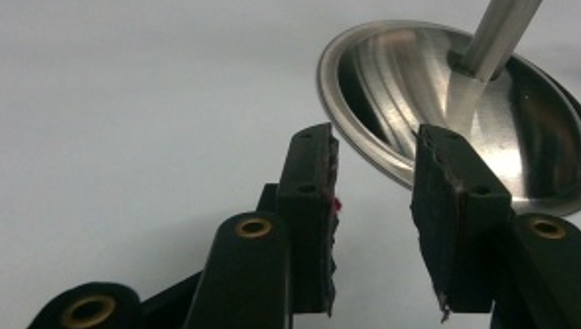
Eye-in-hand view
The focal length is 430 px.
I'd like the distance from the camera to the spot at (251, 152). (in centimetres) roughly 16.6 cm
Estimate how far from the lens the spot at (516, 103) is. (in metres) roughly 0.204 m
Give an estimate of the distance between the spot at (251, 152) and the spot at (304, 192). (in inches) roughly 3.6 in
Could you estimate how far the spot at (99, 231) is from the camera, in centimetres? roughly 13.5 cm
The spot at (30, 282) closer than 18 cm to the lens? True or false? true
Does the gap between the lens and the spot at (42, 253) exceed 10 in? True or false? false
